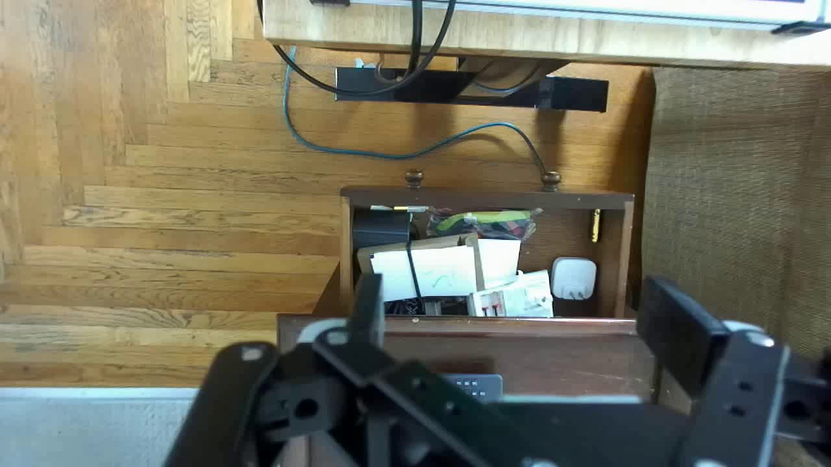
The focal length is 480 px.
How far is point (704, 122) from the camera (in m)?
0.968
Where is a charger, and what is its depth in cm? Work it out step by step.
Location: (573, 278)
Endpoints: (550, 277), (596, 279)
Size in pixels = sqrt((596 - 550)^2 + (279 - 277)^2) = 46 px
Actual size ≈ 6.6 cm
Distance = focal length * actual size / size in pixels = 480 * 6.6 / 46 = 68.9 cm
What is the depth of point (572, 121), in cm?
120.3
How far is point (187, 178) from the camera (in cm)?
119.8
